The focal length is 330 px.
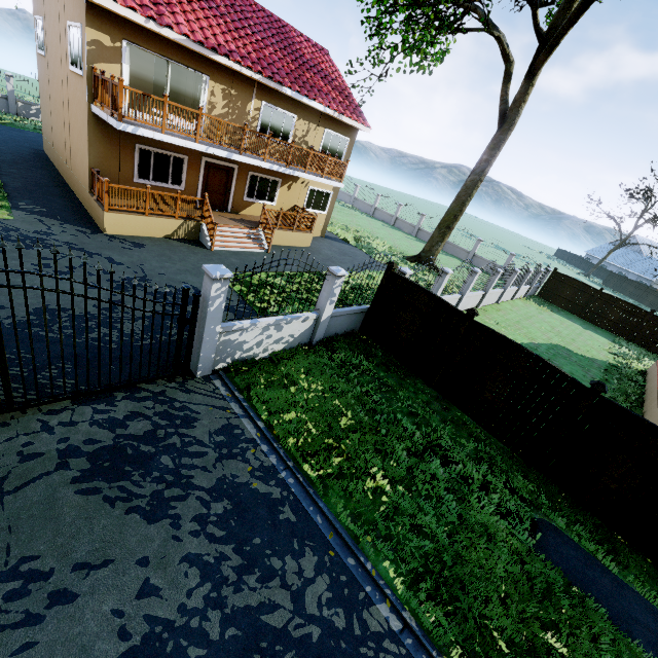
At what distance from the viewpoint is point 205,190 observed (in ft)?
50.3

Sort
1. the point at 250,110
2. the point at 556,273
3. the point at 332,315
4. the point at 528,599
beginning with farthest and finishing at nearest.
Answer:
the point at 556,273
the point at 250,110
the point at 332,315
the point at 528,599

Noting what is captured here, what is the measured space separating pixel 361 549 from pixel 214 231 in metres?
12.2

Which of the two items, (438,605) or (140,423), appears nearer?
(438,605)

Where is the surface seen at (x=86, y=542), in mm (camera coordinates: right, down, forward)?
(-3041, 2680, 4133)

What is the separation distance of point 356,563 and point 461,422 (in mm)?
4595

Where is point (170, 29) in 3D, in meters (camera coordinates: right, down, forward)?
(-5.33, -10.06, 11.04)

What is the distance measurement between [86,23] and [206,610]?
15.5m

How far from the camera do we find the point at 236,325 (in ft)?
24.0

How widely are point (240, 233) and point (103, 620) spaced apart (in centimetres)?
1373

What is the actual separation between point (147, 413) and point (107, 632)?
315 centimetres

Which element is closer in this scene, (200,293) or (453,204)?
(200,293)

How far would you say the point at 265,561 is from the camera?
15.1 feet

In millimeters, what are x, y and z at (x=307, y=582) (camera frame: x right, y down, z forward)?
(-291, 3503, 4547)

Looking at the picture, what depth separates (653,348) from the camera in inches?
897

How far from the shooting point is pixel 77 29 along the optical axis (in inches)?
428

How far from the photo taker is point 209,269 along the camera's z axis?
20.1ft

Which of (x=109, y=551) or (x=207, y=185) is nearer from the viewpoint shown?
(x=109, y=551)

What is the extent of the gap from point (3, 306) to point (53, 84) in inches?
527

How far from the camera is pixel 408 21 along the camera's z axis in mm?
16188

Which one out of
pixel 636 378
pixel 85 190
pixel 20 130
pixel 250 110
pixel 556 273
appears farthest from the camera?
pixel 556 273

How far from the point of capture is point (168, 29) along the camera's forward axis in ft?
36.0

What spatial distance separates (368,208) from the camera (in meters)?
37.7
